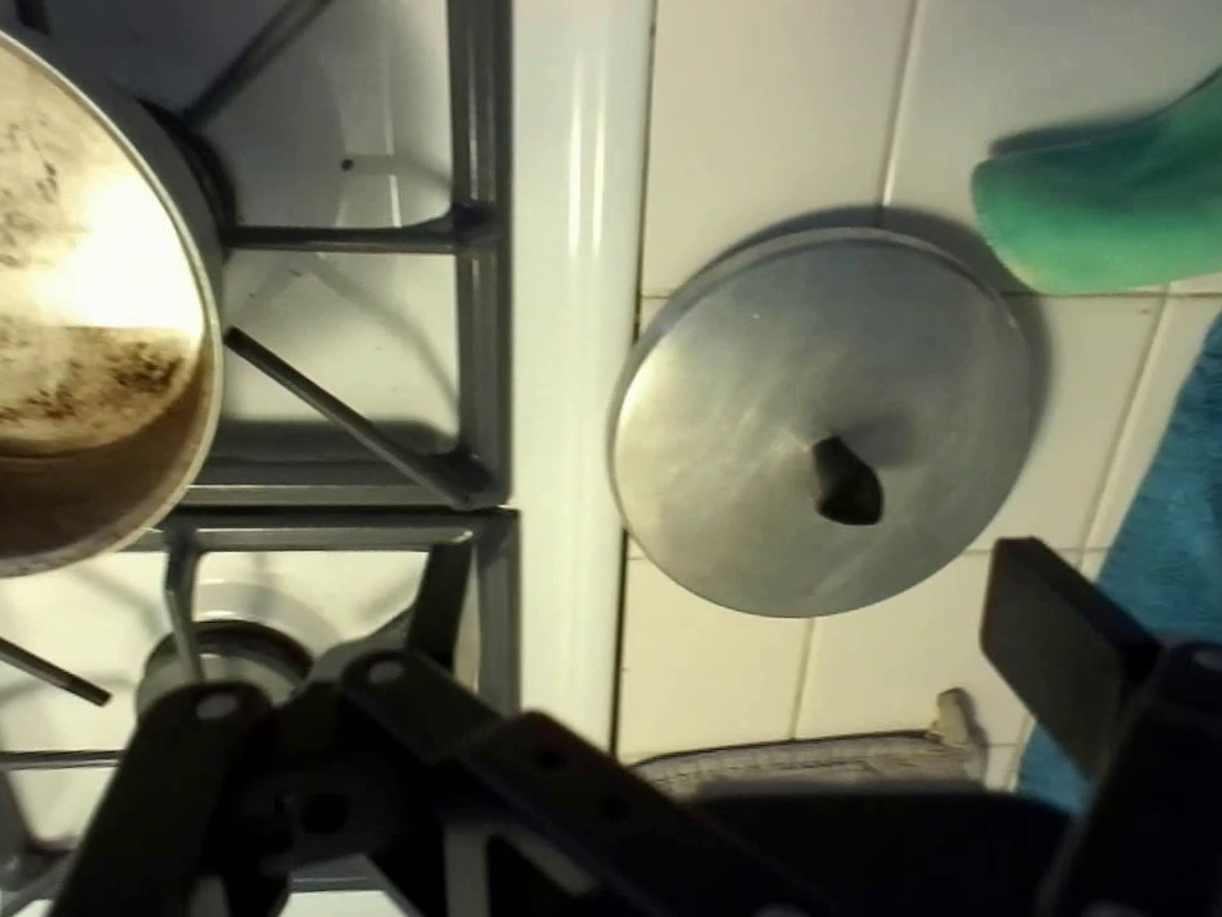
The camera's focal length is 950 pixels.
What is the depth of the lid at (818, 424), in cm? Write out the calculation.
True size ≈ 15.6 cm
Opposite edges: (714, 604), (926, 241)
Apparent size = sqrt((926 - 714)^2 + (604 - 241)^2) = 420 px
Depth = focal length * true size / apparent size = 950 * 15.6 / 420 = 35.3 cm
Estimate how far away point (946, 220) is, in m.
0.331
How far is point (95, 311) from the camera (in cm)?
30.1
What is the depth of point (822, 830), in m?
0.090
